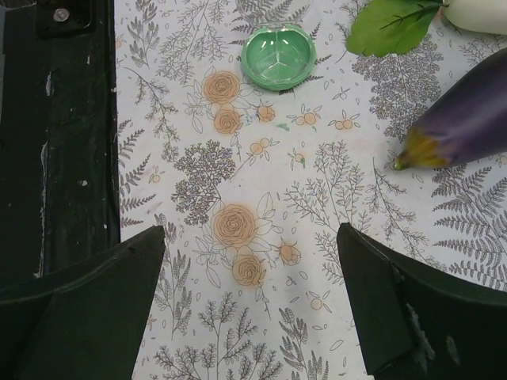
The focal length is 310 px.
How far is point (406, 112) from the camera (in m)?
0.298
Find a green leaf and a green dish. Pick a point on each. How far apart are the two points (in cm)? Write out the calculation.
Green leaf: at (388, 27), depth: about 31.5 cm
Green dish: at (279, 57), depth: about 32.0 cm
Offset in the image plane: about 11.5 cm
Depth offset = 32.0 - 31.5 = 0.5 cm
Distance = sqrt(offset in the image plane^2 + depth offset^2) = sqrt(11.5^2 + 0.5^2) = 11.5 cm
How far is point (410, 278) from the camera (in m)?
0.085
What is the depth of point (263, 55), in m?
0.320
